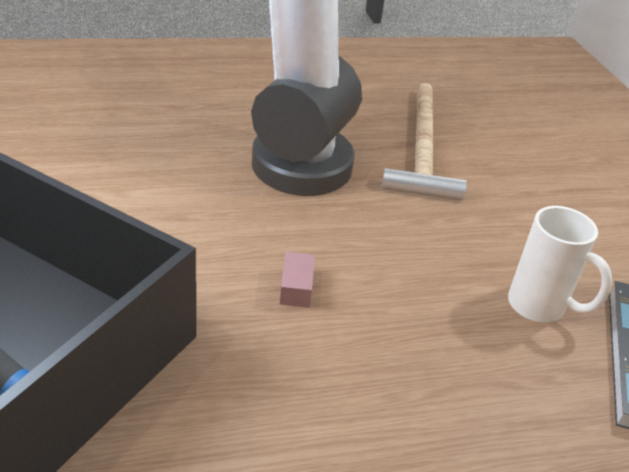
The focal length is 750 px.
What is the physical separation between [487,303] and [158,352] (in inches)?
14.78

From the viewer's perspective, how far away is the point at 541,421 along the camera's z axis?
2.394 ft

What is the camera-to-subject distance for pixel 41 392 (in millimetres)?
574

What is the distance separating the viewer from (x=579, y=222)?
815 mm

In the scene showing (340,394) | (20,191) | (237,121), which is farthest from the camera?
(237,121)

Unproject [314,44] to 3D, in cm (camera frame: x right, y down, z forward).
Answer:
(0.0, -22.6, 88.5)

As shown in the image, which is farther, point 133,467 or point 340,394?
point 340,394

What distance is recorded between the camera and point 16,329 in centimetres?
75.3

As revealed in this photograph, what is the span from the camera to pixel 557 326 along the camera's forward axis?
83.5 centimetres

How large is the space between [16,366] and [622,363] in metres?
0.585

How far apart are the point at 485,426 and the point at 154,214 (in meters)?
0.466

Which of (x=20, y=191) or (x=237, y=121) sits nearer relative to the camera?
(x=20, y=191)

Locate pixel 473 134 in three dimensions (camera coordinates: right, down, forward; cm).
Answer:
(24.5, -15.7, 115.2)

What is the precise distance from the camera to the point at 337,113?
0.934m

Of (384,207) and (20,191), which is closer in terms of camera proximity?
(20,191)

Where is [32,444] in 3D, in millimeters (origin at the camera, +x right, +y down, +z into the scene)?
(-223, 165, 591)

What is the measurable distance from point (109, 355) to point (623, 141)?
2.917ft

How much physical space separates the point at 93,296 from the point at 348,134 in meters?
0.477

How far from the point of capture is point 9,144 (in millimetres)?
1011

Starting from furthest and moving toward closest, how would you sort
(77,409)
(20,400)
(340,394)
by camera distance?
(340,394) → (77,409) → (20,400)

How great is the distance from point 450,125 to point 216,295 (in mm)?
525

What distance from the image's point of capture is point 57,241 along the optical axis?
0.800m

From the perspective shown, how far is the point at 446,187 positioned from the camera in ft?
3.260
